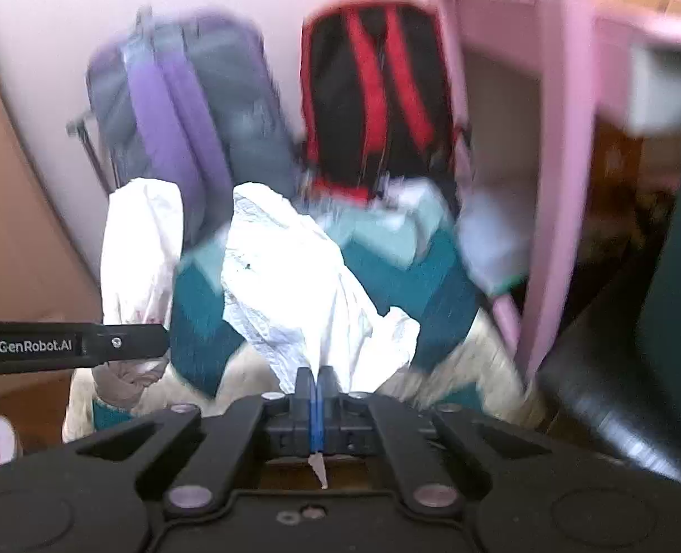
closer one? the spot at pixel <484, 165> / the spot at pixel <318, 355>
The spot at pixel <318, 355>
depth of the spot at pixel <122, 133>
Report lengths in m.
0.59 m
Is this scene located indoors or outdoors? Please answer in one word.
Indoors
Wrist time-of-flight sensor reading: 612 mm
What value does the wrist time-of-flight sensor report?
The wrist time-of-flight sensor reports 612 mm.
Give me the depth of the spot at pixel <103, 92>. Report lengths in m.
0.54 m
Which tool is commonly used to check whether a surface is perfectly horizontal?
A spirit level
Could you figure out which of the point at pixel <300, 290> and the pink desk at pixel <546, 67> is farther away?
The pink desk
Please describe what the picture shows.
A black gripper holds a white cloth in front of a teal and cream patterned surface, with two backpacks against the wall behind it and a pink piece of furniture to the right.
